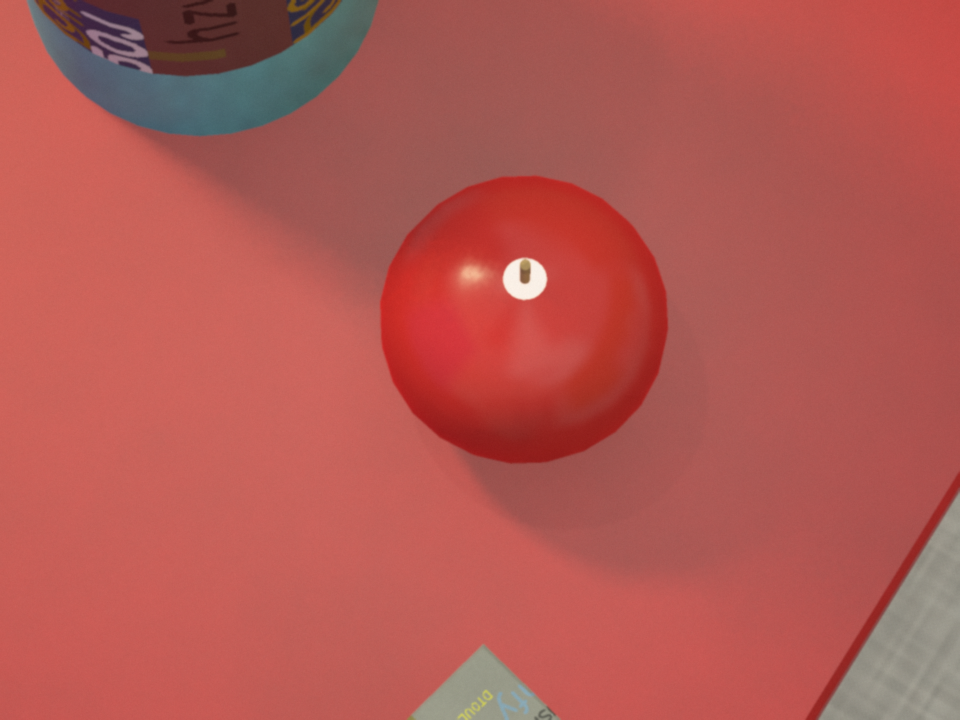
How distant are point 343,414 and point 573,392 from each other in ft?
0.245

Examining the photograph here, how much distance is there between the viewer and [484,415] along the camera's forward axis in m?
0.774

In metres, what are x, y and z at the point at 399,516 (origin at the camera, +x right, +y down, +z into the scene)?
(-0.019, 0.037, 0.815)

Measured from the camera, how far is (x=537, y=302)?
0.766m

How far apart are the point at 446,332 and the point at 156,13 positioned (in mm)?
96

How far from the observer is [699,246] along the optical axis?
834mm

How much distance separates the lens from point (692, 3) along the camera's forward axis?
0.852 metres

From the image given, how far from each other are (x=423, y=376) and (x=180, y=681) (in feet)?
0.311

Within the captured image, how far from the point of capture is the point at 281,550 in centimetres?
81.3

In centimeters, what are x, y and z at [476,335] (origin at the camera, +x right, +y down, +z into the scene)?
(-0.1, -0.5, 76.7)

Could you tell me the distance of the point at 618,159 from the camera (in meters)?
0.841

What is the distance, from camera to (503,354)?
30.17 inches

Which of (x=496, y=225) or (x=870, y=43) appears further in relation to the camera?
(x=870, y=43)

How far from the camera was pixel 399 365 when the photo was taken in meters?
0.783

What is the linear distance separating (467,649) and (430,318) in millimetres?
84

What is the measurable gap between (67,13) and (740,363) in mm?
179

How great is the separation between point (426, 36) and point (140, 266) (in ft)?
0.298

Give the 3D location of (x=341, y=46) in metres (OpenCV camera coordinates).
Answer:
(-0.033, -0.075, 0.833)

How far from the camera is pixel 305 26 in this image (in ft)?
2.629

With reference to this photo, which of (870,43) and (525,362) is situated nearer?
(525,362)

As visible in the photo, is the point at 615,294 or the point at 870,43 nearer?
the point at 615,294
